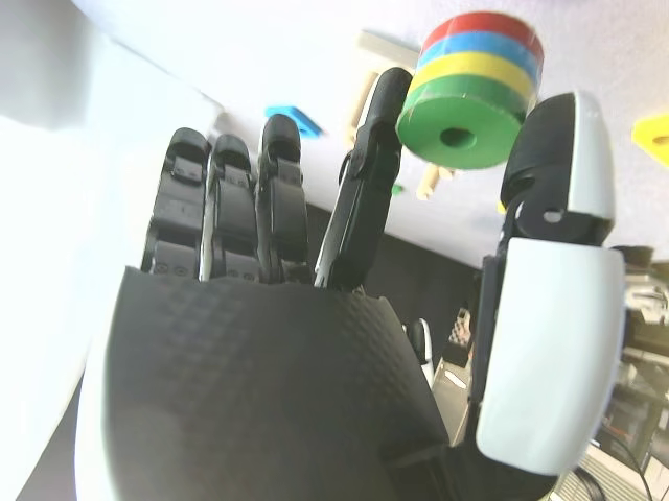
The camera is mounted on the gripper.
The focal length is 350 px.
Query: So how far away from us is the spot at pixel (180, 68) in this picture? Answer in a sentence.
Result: The distance from the camera to the spot at pixel (180, 68) is 0.343m.
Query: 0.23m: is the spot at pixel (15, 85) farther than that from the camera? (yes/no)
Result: Yes
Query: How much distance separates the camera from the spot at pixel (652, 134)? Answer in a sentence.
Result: Looking through the camera, the spot at pixel (652, 134) is about 0.180m away.
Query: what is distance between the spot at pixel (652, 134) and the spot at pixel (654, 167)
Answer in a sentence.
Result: In the real scene, the spot at pixel (652, 134) and the spot at pixel (654, 167) are separated by 0.049m, point to point.
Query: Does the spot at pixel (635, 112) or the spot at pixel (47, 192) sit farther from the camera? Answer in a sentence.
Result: When the spot at pixel (635, 112) and the spot at pixel (47, 192) are compared by camera distance, the farther is the spot at pixel (47, 192).
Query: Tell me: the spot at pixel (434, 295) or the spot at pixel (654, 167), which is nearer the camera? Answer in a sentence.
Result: Out of the spot at pixel (434, 295) and the spot at pixel (654, 167), closest to the camera is the spot at pixel (654, 167).
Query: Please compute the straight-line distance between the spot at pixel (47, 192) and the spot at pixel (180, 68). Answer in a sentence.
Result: The straight-line distance between the spot at pixel (47, 192) and the spot at pixel (180, 68) is 0.210m.
